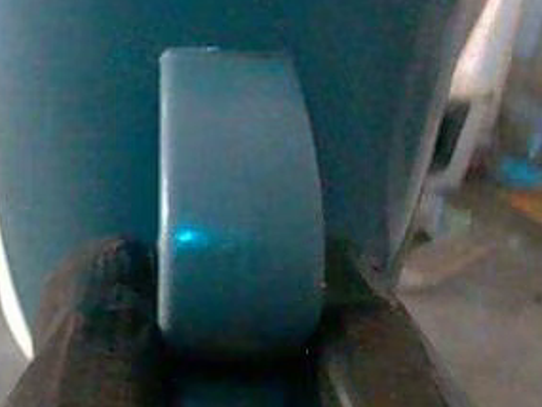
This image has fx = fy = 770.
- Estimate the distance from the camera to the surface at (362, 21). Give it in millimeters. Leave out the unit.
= 103
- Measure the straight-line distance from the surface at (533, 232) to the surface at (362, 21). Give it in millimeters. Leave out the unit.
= 375
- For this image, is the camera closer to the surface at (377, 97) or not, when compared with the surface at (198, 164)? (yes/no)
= no
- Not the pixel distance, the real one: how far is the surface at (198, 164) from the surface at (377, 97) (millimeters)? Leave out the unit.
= 44
